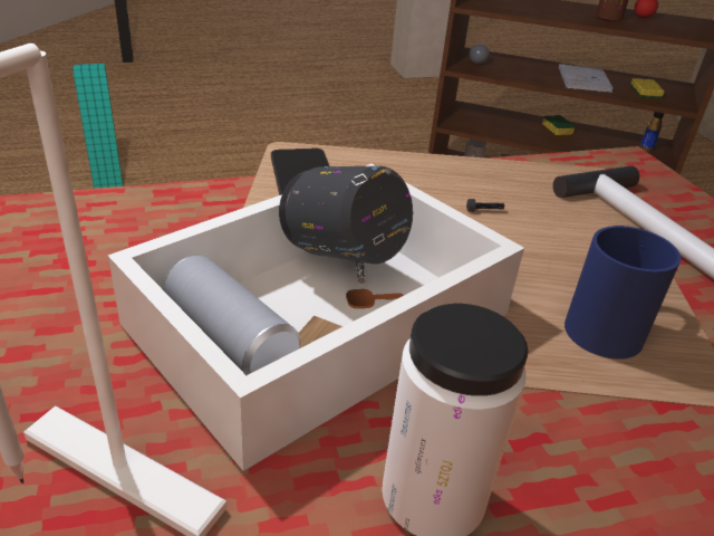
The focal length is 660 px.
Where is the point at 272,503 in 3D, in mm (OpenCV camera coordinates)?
(-58, 161, 449)

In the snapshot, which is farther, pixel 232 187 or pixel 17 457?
pixel 232 187

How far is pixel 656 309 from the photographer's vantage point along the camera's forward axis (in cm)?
57.5

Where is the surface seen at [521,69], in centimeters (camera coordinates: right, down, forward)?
(54.6, -66.1, 224.0)

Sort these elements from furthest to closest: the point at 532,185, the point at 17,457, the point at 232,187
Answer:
the point at 532,185 > the point at 232,187 > the point at 17,457

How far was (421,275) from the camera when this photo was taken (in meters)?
0.674

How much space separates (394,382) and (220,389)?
16.5 centimetres

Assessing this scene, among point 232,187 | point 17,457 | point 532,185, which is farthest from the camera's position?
point 532,185

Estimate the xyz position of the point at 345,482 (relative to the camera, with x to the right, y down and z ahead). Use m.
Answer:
(-0.009, 0.152, 0.467)

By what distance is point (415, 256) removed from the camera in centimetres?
68.8

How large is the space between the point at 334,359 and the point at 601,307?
0.247m

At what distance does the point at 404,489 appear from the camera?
1.371 feet

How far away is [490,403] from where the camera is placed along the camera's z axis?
0.361m

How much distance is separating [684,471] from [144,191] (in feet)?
2.031

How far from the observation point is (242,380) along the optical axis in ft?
1.429

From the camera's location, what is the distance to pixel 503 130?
2.320 metres

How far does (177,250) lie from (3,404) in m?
0.262

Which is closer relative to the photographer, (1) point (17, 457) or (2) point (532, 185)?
(1) point (17, 457)

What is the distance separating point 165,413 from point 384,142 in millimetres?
2285

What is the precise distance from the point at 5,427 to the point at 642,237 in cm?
52.0

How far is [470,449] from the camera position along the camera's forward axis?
1.243 ft

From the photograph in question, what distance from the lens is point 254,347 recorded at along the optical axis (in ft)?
1.552
